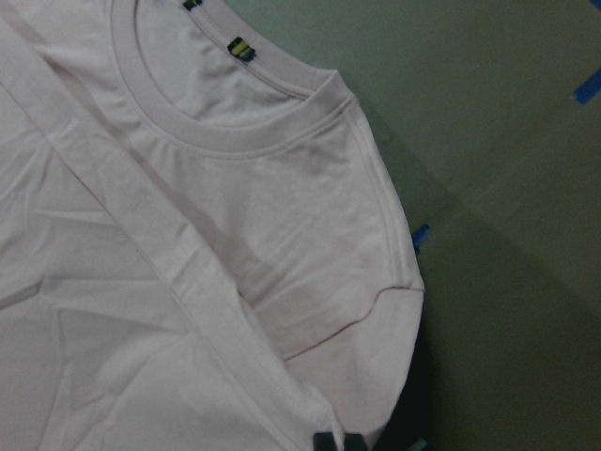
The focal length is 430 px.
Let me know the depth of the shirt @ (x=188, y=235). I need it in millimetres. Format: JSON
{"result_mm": 273}
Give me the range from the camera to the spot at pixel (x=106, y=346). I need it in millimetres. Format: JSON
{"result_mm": 278}
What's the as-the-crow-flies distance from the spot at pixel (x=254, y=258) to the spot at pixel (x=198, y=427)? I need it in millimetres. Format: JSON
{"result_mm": 101}
